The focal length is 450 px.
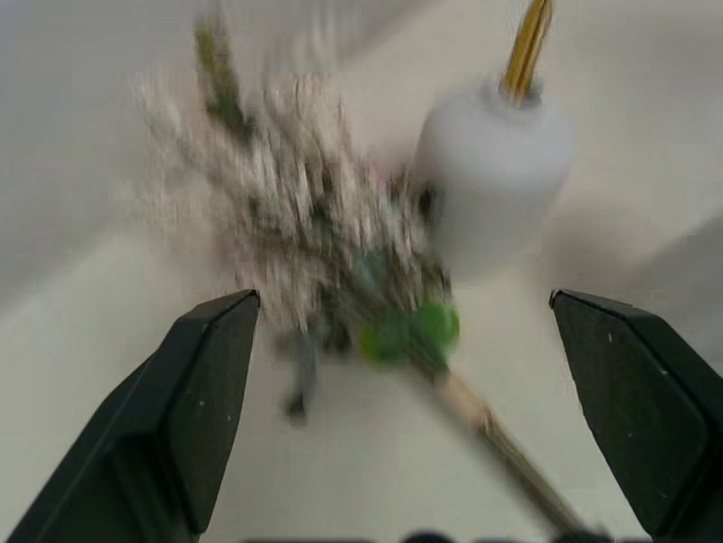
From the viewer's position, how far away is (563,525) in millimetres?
187

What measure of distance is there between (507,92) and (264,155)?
0.340 feet

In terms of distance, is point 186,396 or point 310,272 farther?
point 310,272

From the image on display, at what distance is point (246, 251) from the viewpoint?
7.27 inches

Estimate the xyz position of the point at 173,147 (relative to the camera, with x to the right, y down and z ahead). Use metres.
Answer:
(-0.084, -0.056, 0.197)

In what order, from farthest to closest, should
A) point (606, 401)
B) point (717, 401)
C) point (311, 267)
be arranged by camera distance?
point (311, 267) → point (606, 401) → point (717, 401)

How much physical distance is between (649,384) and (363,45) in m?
0.381

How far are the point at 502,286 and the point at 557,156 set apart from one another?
8.3cm

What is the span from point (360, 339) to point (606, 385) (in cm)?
11.7

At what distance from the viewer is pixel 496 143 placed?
0.604 ft

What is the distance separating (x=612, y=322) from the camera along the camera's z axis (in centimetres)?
7.9

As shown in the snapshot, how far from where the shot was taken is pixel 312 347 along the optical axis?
0.188 metres

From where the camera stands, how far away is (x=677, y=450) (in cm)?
6.3

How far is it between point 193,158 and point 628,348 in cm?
17.7

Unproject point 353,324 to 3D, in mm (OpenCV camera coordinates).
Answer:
(-4, 21, 189)

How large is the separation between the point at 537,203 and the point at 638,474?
0.142 m

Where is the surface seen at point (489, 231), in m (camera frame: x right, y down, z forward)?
(0.057, -0.019, 0.200)

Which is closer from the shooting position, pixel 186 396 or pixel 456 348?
pixel 186 396

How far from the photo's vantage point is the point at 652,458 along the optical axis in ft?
0.225

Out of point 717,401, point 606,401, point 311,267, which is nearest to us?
point 717,401

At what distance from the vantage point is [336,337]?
0.625 ft

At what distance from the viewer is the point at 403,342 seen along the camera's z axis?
0.190 meters
